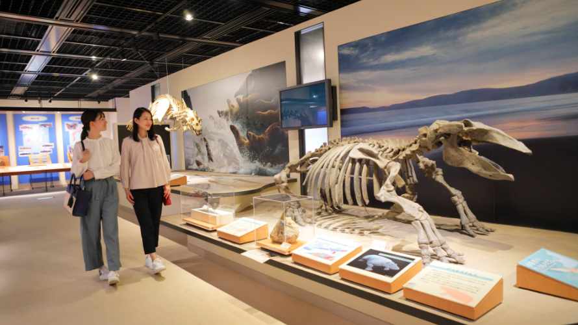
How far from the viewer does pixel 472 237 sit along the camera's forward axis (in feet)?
12.6

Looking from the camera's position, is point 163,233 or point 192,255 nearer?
point 192,255

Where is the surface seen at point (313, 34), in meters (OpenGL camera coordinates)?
(0.44, 2.33, -6.86)

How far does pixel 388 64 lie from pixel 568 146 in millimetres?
2506

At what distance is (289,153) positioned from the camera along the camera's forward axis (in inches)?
299

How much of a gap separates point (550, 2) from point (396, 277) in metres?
3.54

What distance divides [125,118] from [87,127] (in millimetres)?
11549

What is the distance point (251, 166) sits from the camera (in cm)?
882

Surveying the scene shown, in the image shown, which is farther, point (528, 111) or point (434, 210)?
point (434, 210)

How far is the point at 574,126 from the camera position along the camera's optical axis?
397cm

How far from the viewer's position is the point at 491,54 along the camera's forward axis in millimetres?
4500

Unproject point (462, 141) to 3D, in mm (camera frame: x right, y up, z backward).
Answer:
(1760, 214, -3836)

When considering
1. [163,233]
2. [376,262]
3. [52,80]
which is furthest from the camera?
[52,80]

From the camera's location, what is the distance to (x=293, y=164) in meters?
5.44

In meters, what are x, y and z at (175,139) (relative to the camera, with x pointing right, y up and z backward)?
(-3.65, 0.74, -12.20)

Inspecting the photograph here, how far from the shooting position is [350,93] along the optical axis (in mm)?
6102

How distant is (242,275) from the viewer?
13.2ft

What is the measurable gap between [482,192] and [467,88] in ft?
4.32

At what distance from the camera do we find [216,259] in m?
4.54

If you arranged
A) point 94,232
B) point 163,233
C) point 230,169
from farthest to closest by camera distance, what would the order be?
1. point 230,169
2. point 163,233
3. point 94,232

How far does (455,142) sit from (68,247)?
17.8ft

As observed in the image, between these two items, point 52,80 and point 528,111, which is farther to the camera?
point 52,80

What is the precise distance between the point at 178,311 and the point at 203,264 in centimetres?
129
